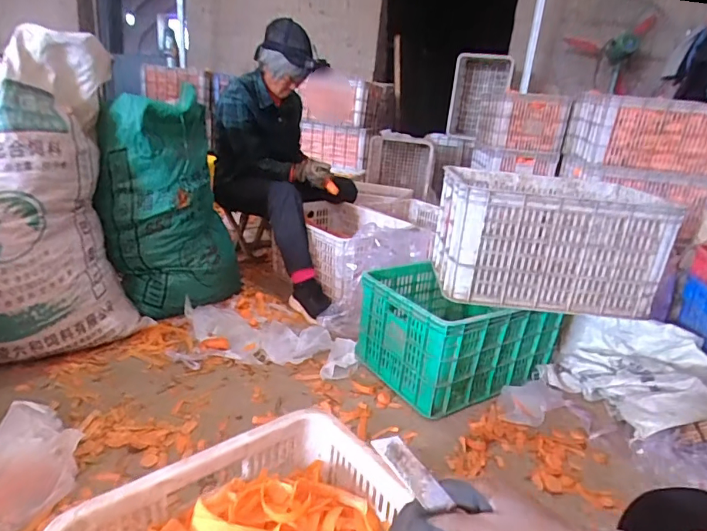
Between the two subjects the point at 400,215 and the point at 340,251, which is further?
the point at 400,215

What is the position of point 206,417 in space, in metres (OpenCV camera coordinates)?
(-0.331, 0.342, 1.031)

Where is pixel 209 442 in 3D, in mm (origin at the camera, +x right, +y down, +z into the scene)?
(-305, 373, 968)

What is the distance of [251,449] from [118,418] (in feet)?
1.806

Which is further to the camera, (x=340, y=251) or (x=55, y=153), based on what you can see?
(x=340, y=251)

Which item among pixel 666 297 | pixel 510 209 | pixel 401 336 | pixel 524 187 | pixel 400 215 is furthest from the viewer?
pixel 400 215

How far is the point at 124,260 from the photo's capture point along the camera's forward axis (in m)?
1.341

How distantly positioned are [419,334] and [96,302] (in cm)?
84.8

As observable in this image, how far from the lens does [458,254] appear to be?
1.078m

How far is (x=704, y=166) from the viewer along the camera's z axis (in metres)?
1.683

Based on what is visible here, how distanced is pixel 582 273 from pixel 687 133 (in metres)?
1.025

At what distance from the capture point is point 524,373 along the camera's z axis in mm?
1240

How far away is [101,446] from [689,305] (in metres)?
1.568

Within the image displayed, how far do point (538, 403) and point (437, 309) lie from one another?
390 millimetres

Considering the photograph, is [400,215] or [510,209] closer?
[510,209]

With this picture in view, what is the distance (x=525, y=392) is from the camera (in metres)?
1.177

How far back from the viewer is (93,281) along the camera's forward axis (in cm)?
121.4

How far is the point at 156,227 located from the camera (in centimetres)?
133.5

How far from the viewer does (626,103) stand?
1.691 meters

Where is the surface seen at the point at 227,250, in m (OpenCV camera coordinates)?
(-0.436, -0.052, 1.584)

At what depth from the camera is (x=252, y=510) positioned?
1.769 feet

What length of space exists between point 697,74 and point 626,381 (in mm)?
1515

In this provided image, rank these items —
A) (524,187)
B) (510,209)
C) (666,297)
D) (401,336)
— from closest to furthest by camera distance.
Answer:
(510,209), (401,336), (524,187), (666,297)
